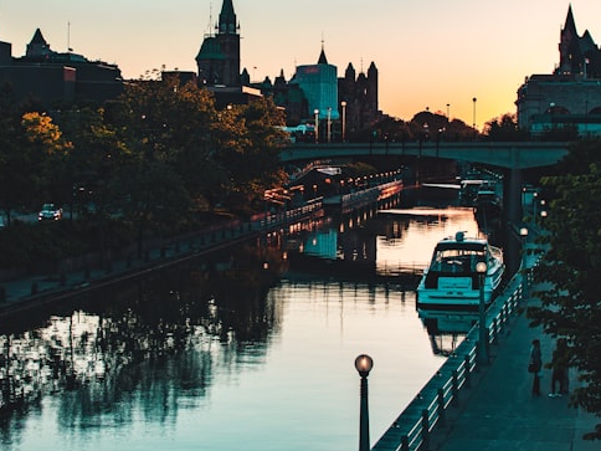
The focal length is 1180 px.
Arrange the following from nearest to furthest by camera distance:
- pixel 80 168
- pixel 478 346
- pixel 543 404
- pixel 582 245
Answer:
pixel 582 245
pixel 543 404
pixel 478 346
pixel 80 168

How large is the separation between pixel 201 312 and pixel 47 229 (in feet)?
53.0

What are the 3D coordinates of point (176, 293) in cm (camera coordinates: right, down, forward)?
(-720, 397, 6888)

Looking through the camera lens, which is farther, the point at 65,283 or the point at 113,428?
the point at 65,283

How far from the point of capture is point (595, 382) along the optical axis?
20.9 metres

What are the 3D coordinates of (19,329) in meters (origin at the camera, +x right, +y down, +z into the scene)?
(-12.88, 4.77, 54.06)

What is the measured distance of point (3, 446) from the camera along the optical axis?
114 ft

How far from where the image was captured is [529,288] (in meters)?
63.4

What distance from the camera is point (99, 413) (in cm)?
3922

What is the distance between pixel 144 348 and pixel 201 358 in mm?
3053

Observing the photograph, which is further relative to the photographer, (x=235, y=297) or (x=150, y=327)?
(x=235, y=297)

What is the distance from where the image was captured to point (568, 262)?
21.4 m

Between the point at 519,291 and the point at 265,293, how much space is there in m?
16.3

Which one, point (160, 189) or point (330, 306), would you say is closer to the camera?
point (330, 306)

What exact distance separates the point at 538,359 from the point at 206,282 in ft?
128

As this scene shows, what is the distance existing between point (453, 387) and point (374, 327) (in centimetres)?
2239

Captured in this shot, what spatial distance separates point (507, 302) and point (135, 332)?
58.2 feet

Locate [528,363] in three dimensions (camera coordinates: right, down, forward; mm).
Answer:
(8332, 5026, 43708)

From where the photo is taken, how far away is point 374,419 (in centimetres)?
3883

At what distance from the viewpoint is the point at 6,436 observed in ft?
118

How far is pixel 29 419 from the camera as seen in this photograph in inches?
1500

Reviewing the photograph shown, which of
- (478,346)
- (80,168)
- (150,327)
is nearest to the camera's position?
(478,346)

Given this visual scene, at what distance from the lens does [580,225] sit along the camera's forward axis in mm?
21527
